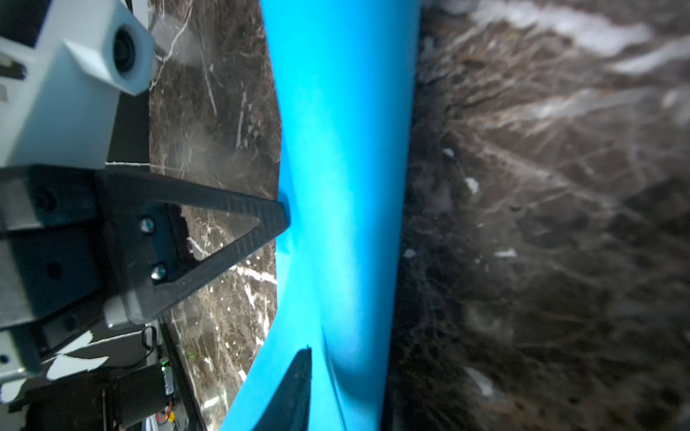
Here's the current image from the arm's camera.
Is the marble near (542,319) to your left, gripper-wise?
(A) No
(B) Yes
(A) No
